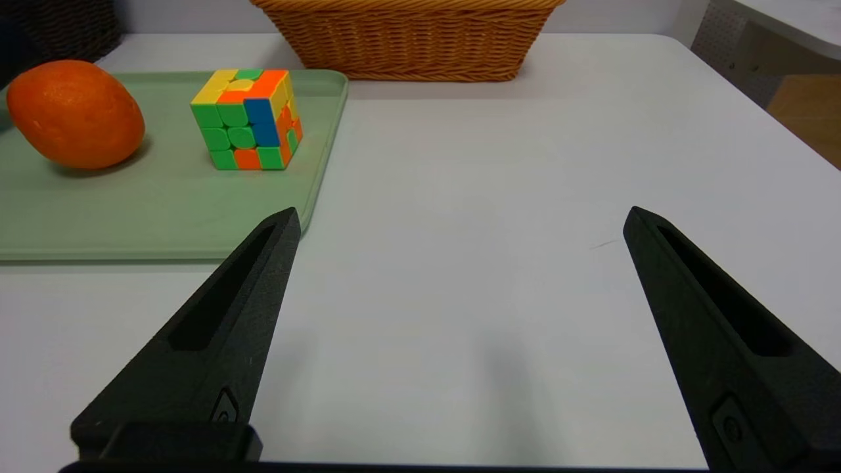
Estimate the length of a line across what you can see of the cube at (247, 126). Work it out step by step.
Real size ≈ 7.5 cm
Endpoints: (247, 69), (247, 169)
Apparent size = 169 − 69 = 100 px
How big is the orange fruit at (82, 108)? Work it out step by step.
Real size ≈ 7.1 cm
Endpoints: (35, 147), (117, 80)
Apparent size = √((117 − 35)² + (147 − 80)²) = 106 px
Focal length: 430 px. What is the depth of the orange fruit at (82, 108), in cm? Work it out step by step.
Depth = focal length × real size ÷ apparent size = 430 × 7.1 ÷ 106 = 28.8 cm
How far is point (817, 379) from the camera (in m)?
0.07
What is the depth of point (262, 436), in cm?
18.2
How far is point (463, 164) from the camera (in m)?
0.34
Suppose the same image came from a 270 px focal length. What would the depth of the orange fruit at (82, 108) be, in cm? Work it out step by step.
Depth = focal length × real size ÷ apparent size = 270 × 7.1 ÷ 106 = 18.1 cm
